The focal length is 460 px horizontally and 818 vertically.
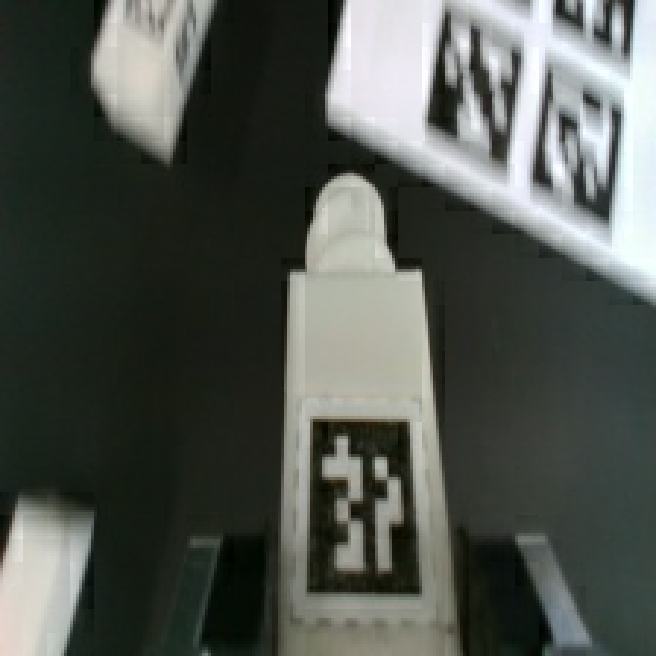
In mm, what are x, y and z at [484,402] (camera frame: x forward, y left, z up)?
(241, -79, -23)

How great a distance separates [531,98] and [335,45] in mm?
111

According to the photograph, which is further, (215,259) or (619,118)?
(619,118)

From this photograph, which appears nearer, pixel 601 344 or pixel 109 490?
pixel 109 490

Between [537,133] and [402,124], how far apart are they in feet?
0.25

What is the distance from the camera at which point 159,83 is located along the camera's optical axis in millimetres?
207

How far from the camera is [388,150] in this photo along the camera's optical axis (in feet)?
0.81

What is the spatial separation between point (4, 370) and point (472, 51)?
256 mm

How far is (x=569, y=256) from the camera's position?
0.25 meters

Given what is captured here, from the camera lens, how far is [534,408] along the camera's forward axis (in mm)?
243

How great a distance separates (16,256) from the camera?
22.3cm

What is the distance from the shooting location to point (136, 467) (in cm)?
22.0

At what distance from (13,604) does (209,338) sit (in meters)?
0.10

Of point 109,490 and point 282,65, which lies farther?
point 282,65

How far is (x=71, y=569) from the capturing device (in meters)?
0.20

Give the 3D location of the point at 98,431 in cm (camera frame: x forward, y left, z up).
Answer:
(22.0, 11.1, -2.9)

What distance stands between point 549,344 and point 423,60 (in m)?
0.11

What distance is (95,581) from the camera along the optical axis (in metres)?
0.21

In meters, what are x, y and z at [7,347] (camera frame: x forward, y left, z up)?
(0.219, 0.154, -0.006)

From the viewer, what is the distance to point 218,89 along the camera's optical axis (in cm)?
24.2

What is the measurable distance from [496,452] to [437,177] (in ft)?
0.29
